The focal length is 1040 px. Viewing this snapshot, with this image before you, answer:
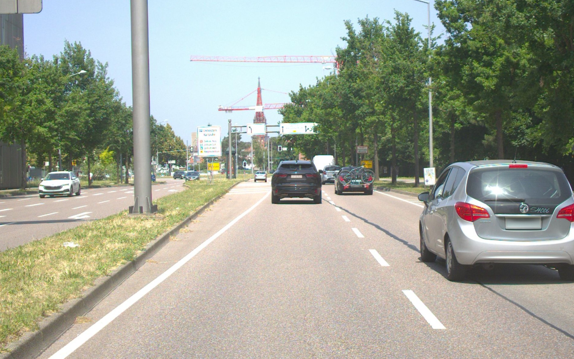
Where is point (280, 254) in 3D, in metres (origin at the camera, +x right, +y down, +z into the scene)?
(-0.10, 1.25, 17.53)

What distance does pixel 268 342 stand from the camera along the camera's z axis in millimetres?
8949

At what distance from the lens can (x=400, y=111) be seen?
2516 inches

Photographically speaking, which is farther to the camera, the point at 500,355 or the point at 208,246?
the point at 208,246

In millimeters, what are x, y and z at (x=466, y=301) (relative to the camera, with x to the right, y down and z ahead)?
(2032, 1371, 11839)

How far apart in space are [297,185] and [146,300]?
27.1 metres

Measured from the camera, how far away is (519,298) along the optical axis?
39.6 ft

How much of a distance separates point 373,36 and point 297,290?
218 feet

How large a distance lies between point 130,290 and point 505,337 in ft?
16.2

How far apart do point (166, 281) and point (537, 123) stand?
145 feet

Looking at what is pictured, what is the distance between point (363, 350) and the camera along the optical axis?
8784 mm

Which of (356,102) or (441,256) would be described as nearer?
(441,256)

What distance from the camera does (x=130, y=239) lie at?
57.4ft

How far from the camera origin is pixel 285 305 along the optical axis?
1139cm

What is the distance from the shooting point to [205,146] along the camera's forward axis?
230ft

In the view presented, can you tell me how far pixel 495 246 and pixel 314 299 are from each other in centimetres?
236

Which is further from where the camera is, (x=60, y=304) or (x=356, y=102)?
(x=356, y=102)

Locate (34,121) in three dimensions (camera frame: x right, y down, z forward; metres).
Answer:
(-17.02, -3.86, 70.13)

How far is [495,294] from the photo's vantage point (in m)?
12.4

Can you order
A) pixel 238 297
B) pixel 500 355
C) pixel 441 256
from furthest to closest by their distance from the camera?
pixel 441 256, pixel 238 297, pixel 500 355

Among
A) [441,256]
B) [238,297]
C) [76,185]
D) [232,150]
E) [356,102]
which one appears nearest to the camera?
[238,297]

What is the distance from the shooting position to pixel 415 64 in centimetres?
5573

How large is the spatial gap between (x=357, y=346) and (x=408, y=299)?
3140 mm
